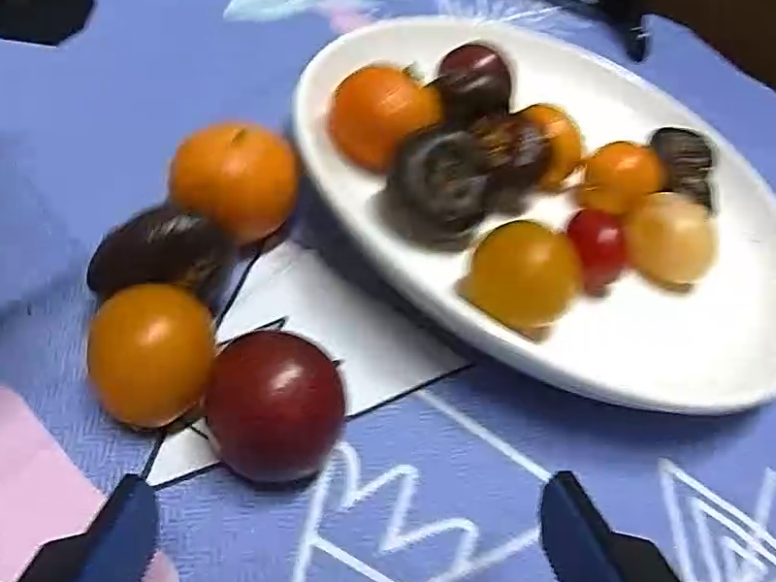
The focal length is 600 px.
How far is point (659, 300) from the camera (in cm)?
23.0
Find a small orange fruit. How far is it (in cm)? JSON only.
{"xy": [231, 173], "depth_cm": 19.1}
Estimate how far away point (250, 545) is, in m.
0.147
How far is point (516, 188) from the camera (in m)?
0.229
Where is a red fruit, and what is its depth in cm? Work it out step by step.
Location: (274, 392)
Edge pixels: (275, 331), (275, 482)
Span in pixels = 482 - 331 = 151 px
Real span ≈ 3.8 cm
Distance = focal length × real span / span in pixels = 600 × 3.8 / 151 = 15.1 cm
